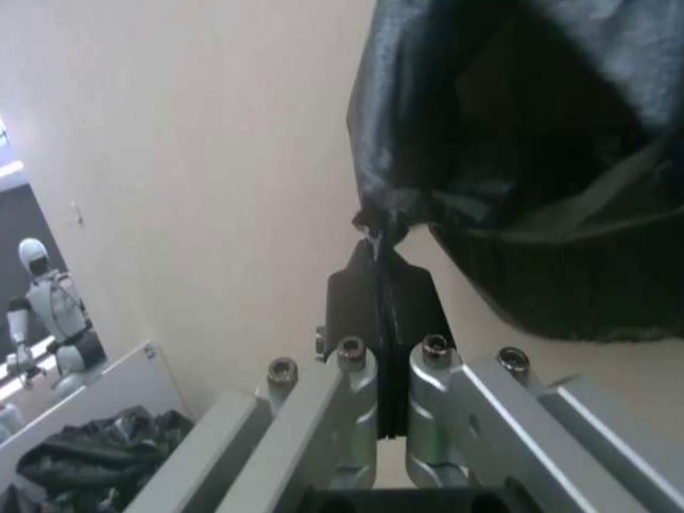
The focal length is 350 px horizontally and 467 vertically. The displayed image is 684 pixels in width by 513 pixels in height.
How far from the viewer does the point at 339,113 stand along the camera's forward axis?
410mm

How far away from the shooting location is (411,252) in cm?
40.7

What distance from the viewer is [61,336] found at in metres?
2.463

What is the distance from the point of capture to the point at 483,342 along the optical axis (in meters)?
0.403

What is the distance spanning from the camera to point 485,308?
392 mm

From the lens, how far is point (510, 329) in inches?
15.10

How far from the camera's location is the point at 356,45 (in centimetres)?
36.6
